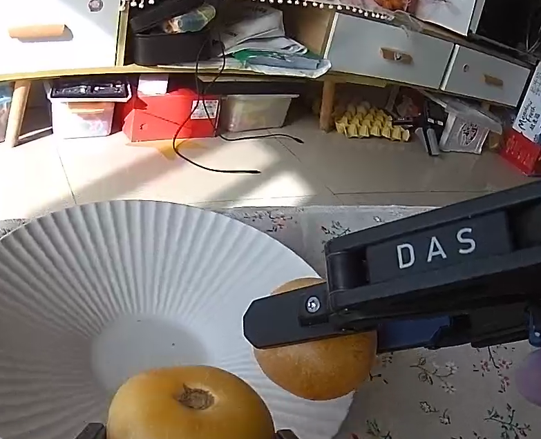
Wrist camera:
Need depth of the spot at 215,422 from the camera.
Close to 12.6 cm.
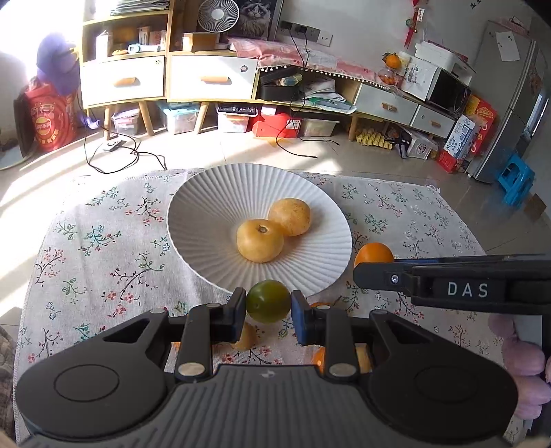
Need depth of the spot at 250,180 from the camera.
Close to 33.9 cm.
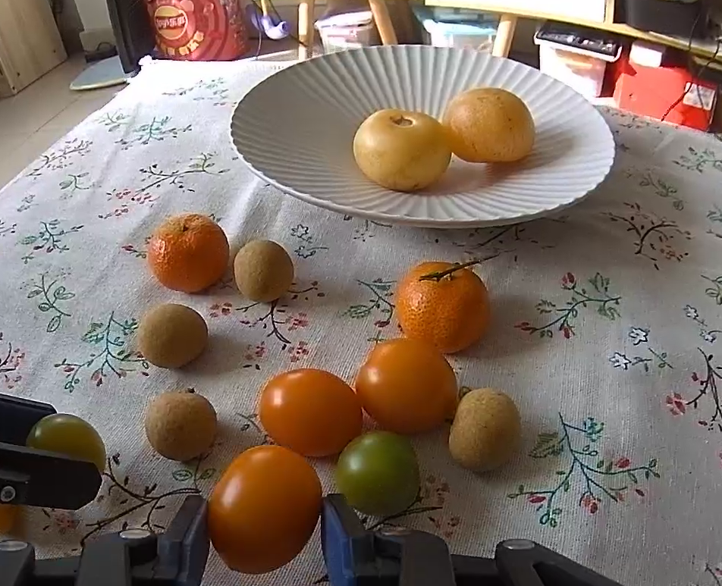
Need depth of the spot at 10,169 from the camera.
Close to 110.4 cm.
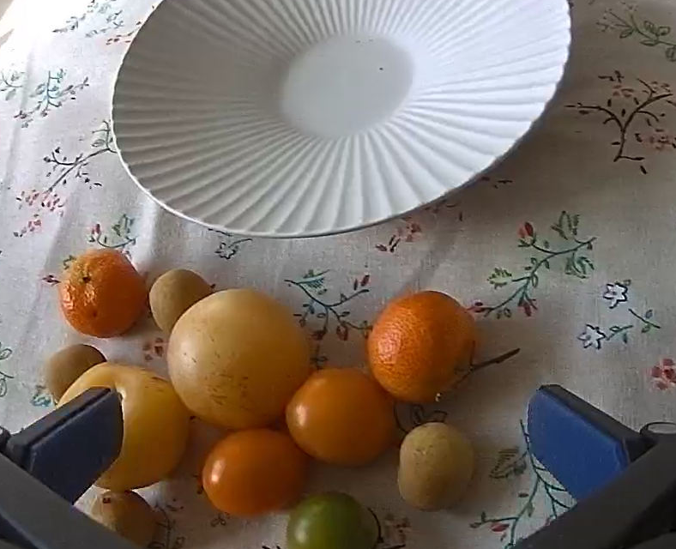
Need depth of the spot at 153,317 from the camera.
Close to 24.4 cm.
